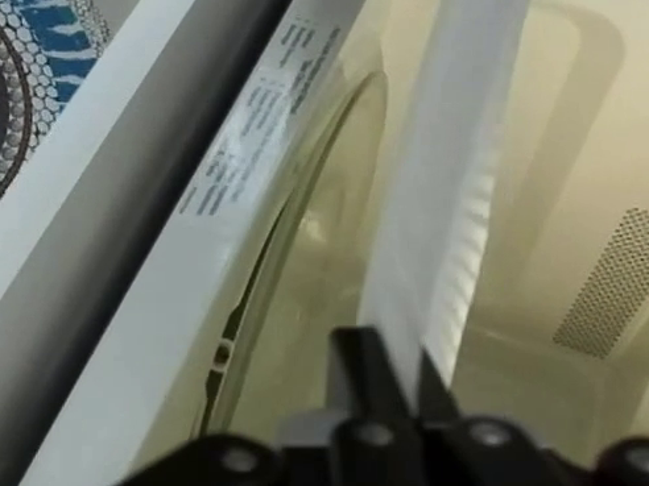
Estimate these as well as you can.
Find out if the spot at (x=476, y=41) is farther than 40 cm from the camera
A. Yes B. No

B

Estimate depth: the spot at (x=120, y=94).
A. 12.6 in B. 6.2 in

A

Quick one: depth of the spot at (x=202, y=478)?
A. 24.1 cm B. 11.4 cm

B

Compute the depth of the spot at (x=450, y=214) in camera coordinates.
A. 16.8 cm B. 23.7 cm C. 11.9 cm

A

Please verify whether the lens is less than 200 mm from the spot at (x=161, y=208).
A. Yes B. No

B

